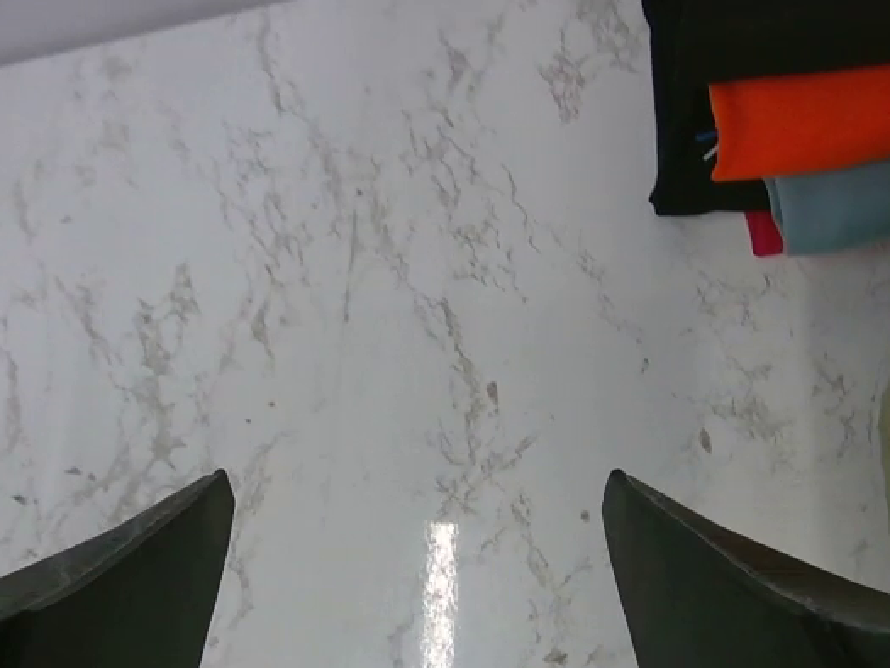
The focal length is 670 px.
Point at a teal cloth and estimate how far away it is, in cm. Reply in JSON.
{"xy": [851, 207], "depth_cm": 30.0}
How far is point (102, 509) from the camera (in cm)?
52.5
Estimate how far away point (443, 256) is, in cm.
44.9
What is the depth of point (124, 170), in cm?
57.3
